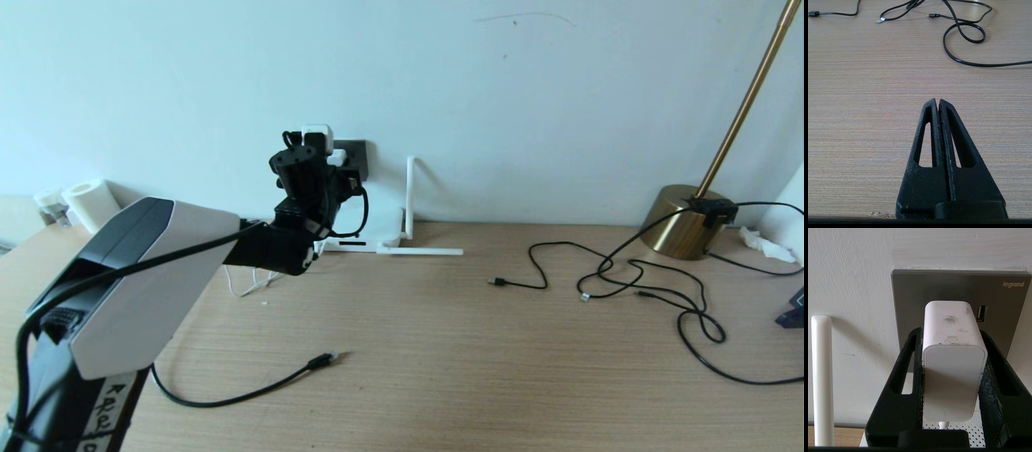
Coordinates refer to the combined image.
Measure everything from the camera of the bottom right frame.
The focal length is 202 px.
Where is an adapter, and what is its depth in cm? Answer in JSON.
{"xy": [952, 352], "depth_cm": 9.4}
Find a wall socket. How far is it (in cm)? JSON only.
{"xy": [999, 299], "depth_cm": 13.4}
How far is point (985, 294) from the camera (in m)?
0.133
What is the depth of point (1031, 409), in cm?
7.4
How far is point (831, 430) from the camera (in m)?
0.158
